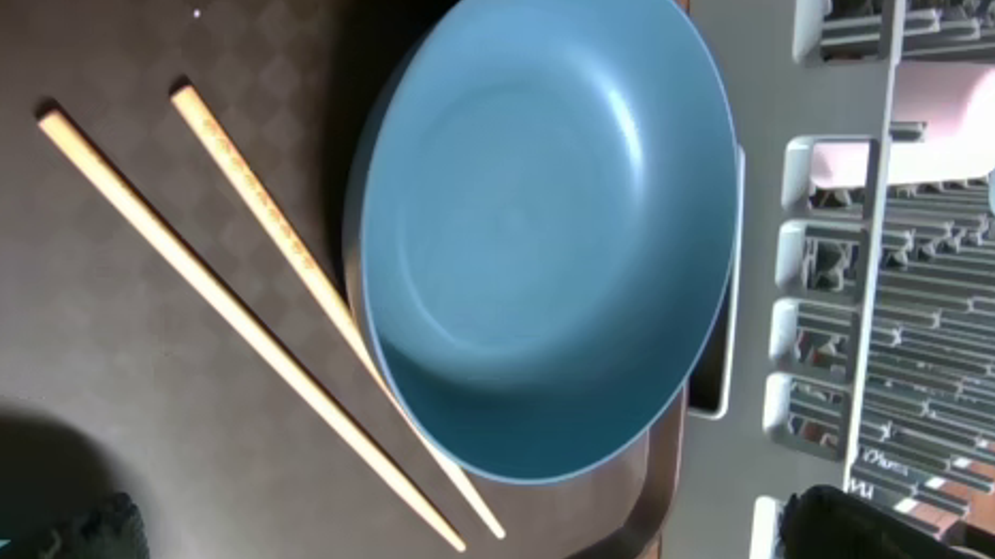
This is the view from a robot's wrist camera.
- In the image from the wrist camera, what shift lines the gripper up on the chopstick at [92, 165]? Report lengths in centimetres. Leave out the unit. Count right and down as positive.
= [-10.8, -1.3]
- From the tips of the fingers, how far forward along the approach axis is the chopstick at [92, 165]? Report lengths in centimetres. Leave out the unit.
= 12.7
